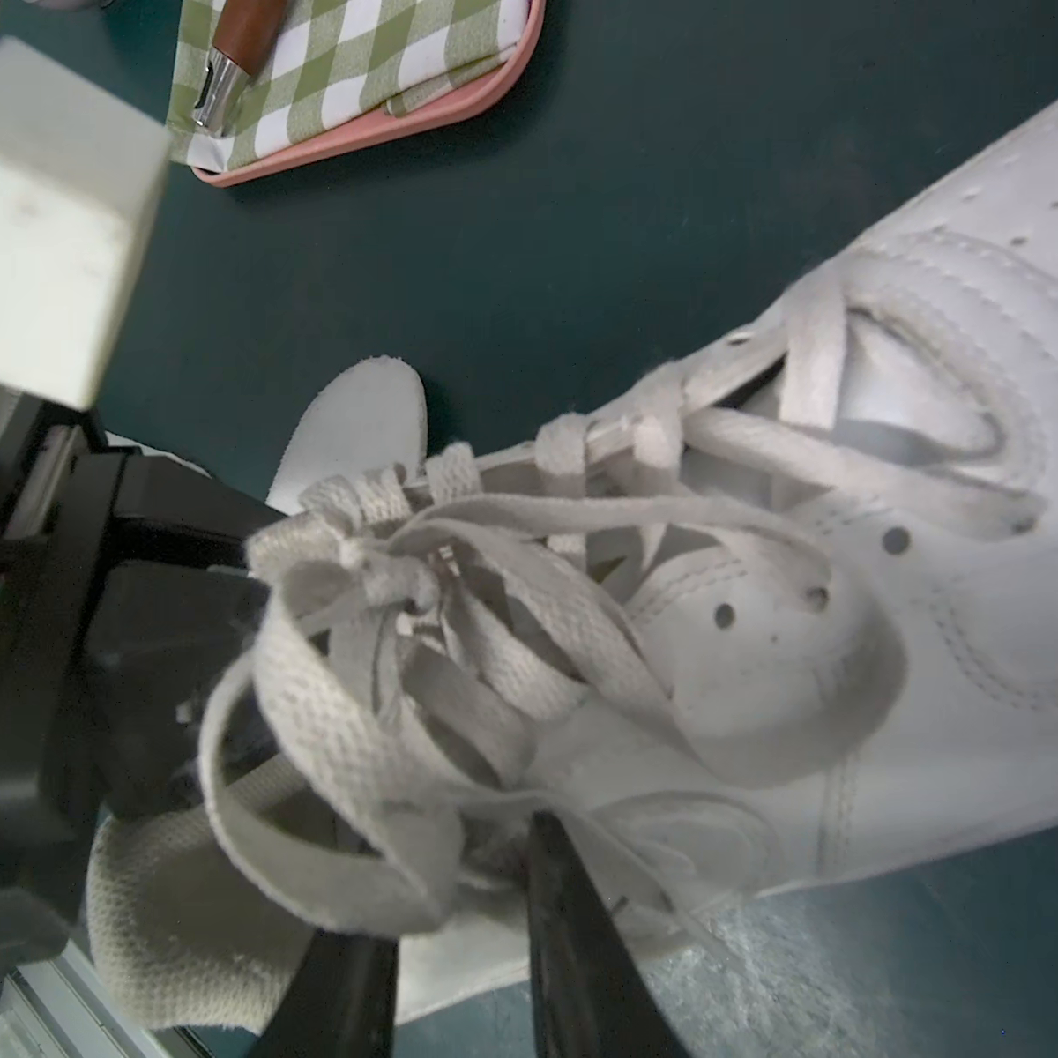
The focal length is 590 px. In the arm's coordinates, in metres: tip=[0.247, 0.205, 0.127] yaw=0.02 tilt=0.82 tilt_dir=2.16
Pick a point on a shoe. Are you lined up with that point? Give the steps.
Shoe: at (1025, 604)
Spot straight below the gripper: (445, 859)
Error right in the image ≈ 0.086 m
Error up in the image ≈ 0.038 m
Image right, in the arm's axes = (cos(yaw), sin(yaw)) = (cos(0.02), sin(0.02)) = (1.000, 0.020)
Image up, in the arm's axes = (-sin(yaw), cos(yaw)) = (-0.020, 1.000)
Move = error right * image right + error up * image up = 0.086 * (1.000, 0.020) + 0.038 * (-0.020, 1.000) = (0.085, 0.040) m
Goal = tip + move = (0.247, 0.205) + (0.085, 0.040) = (0.332, 0.245) m
Distance to move = sqrt(0.085^2 + 0.040^2) = 0.094 m
Lined up (within 0.02 m)? 0.094 >= 0.02, so no
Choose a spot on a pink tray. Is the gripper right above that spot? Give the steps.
Pink tray: at (461, 104)
Spot straight below the gripper: (445, 859)
Error right in the image ≈ -0.048 m, ignoring height (the point only appears right of the landing spot because of the viewpoint)
Error up in the image ≈ 0.238 m
Image right, in the arm's axes = (cos(yaw), sin(yaw)) = (cos(0.02), sin(0.02)) = (1.000, 0.020)
Image up, in the arm's axes = (-sin(yaw), cos(yaw)) = (-0.020, 1.000)
Move = error right * image right + error up * image up = -0.048 * (1.000, 0.020) + 0.238 * (-0.020, 1.000) = (-0.053, 0.237) m
Goal = tip + move = (0.247, 0.205) + (-0.053, 0.237) = (0.194, 0.442) m
Distance to move = sqrt((-0.053)^2 + 0.237^2) = 0.243 m
Lined up (within 0.02 m)? 0.243 >= 0.02, so no
